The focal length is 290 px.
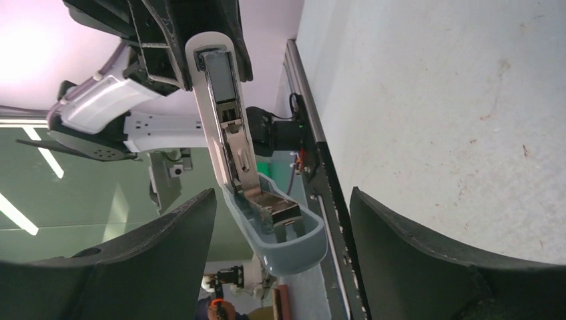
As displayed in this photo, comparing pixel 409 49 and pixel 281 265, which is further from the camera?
pixel 409 49

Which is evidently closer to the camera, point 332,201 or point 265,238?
point 265,238

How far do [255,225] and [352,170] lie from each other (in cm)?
29.4

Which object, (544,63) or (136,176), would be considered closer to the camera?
(544,63)

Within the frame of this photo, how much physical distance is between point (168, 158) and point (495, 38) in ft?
3.396

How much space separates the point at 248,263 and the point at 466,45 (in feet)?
3.798

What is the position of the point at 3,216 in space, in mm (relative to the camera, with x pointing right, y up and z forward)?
(-1549, -308, 1564)

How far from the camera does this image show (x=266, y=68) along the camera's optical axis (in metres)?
0.829

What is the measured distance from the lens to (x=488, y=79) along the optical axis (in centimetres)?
19.4

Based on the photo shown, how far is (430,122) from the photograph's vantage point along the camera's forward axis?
248 mm

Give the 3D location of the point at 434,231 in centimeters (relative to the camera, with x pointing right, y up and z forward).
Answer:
(4.6, -2.2, 8.8)

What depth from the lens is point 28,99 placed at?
799 millimetres

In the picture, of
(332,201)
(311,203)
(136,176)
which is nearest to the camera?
(332,201)

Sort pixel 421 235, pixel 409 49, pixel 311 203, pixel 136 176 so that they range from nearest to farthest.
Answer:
pixel 421 235, pixel 409 49, pixel 311 203, pixel 136 176

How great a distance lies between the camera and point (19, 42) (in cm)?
67.9

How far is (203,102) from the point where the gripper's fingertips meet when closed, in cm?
7.1

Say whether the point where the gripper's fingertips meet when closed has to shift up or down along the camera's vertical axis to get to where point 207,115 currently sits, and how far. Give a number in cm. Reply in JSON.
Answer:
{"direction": "up", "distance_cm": 4.4}

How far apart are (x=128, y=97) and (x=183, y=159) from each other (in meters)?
0.703

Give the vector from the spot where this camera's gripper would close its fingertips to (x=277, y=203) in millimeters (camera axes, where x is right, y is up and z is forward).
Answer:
(-2, -4, -10)

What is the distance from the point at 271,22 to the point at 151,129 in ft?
1.374

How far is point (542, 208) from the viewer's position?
162 mm

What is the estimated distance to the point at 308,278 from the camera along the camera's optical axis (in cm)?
59.1

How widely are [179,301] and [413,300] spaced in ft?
0.237

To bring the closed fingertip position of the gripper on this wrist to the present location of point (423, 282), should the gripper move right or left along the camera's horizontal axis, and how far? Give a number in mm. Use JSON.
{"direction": "right", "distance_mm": 35}

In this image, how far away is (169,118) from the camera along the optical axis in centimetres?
52.3

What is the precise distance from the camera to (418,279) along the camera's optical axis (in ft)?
0.238

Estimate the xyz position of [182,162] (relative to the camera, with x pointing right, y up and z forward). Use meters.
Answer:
(-0.379, -0.008, 1.059)
